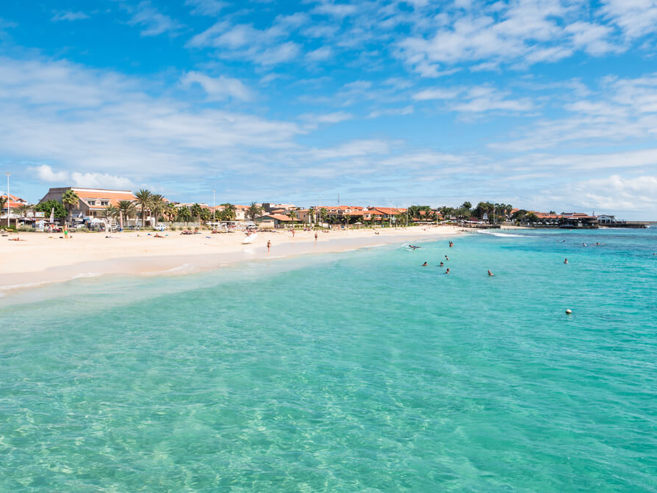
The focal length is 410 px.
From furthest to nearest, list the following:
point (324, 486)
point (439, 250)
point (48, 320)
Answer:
point (439, 250), point (48, 320), point (324, 486)

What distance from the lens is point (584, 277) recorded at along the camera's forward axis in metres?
34.0

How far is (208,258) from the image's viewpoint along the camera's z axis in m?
44.2

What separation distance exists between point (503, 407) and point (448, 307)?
11791 mm

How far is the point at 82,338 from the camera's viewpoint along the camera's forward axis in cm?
1459

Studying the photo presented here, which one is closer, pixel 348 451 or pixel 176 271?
pixel 348 451

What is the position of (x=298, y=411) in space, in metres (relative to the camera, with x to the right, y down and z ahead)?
(-0.70, 3.85, 9.54)

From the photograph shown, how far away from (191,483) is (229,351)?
6.73 meters

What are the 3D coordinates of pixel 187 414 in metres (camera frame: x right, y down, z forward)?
(-3.18, 3.79, 9.24)

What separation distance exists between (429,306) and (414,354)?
326 inches

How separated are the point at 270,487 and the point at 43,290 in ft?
73.9

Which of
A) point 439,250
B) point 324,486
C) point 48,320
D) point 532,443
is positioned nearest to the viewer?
point 324,486

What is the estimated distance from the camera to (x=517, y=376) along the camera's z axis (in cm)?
1172

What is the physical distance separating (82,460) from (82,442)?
69 centimetres

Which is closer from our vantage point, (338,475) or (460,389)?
(338,475)

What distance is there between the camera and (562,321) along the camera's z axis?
18.5 metres

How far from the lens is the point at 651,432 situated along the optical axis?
873 centimetres

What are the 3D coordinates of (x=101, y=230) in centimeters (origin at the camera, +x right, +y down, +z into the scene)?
(-4289, -288, 7775)

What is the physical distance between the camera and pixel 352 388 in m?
10.8

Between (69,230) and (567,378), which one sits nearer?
(567,378)

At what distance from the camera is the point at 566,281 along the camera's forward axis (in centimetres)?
3131

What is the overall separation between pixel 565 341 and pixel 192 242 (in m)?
54.1

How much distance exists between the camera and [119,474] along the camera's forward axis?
7.08 metres
